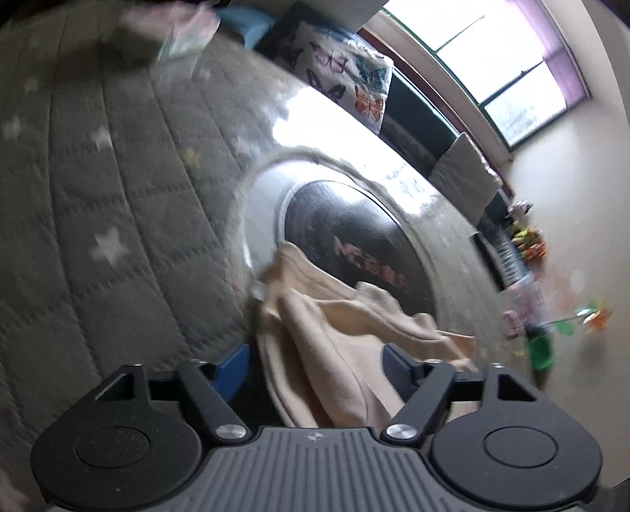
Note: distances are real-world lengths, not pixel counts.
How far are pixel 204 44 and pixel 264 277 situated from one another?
0.348 meters

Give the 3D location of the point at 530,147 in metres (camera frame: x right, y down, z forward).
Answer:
(2.263, -1.367, 2.254)

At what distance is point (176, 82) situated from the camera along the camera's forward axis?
23.3 centimetres

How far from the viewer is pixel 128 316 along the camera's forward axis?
13.2cm

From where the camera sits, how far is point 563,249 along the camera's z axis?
5.687 ft

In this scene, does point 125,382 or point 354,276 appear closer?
point 125,382

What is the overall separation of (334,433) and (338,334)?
0.131 meters

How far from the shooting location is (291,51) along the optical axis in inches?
43.65

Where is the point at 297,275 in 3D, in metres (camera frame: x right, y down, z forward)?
(-0.014, -0.001, 0.206)

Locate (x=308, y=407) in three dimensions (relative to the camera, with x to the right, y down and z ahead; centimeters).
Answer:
(-0.4, 6.9, 14.3)

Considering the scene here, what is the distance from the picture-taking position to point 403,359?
111 mm

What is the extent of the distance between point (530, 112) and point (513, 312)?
2.896 m

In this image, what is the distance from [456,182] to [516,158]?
1.414 metres

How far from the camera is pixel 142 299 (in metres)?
0.141

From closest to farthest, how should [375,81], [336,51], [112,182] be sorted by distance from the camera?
[112,182]
[336,51]
[375,81]

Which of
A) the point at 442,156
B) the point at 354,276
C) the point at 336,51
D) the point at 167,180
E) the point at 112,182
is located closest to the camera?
the point at 112,182

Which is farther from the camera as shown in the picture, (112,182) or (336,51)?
(336,51)

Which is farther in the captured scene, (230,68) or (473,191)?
(473,191)

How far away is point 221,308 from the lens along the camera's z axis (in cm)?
17.1

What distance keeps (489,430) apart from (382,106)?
65.46 inches

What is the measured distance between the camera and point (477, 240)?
0.649 m

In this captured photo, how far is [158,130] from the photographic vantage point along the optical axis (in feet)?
0.637

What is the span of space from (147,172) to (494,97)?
3105 mm
